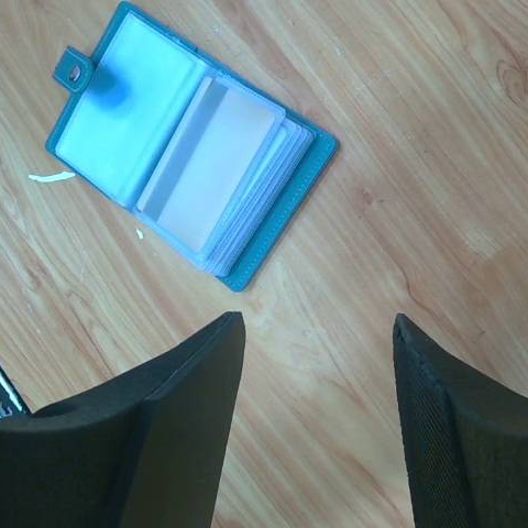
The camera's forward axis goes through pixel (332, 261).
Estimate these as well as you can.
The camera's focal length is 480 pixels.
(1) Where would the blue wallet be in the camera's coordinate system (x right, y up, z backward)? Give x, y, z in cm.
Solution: -10.4, 9.9, -27.3
